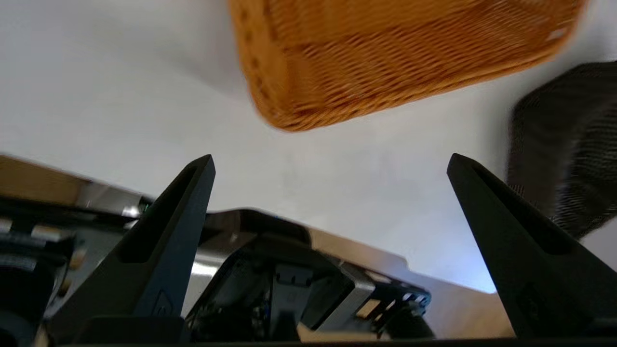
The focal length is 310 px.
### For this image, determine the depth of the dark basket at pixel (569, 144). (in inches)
14.1 in

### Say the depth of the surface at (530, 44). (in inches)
10.9 in

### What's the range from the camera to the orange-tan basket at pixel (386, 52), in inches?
10.7 in

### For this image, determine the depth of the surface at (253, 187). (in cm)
34.8 cm

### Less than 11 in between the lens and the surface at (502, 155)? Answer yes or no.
No

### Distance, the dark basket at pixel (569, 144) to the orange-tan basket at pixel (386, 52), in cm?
25.9 cm

